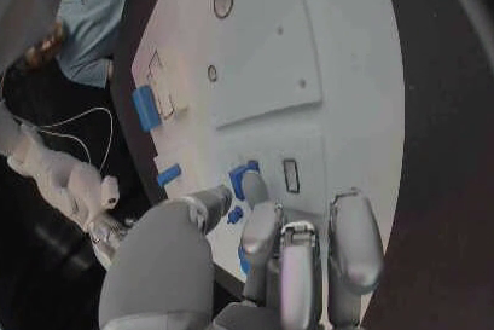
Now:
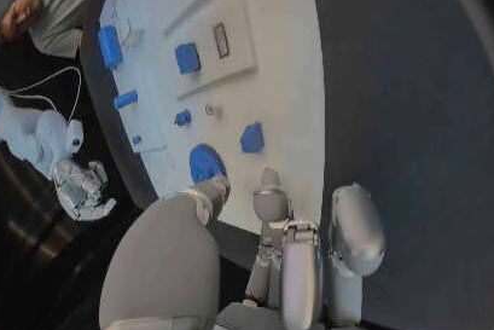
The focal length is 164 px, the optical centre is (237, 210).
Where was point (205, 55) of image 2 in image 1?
[271, 180]
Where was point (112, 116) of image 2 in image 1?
[149, 167]
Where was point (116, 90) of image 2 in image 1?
[156, 151]
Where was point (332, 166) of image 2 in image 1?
[378, 296]
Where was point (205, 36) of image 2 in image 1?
[272, 162]
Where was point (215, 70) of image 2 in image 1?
[281, 199]
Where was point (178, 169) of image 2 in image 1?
[224, 247]
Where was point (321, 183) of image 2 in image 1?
[367, 304]
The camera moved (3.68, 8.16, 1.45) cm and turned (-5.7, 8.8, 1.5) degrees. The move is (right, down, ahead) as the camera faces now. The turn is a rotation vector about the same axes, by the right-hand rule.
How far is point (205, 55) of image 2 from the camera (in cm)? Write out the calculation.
In image 1: (271, 180)
Lens distortion: too large to triangulate
Estimated depth ≈ 12.7 cm
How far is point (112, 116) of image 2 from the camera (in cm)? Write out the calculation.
In image 1: (149, 167)
Lens distortion: too large to triangulate
Estimated depth ≈ 35.8 cm
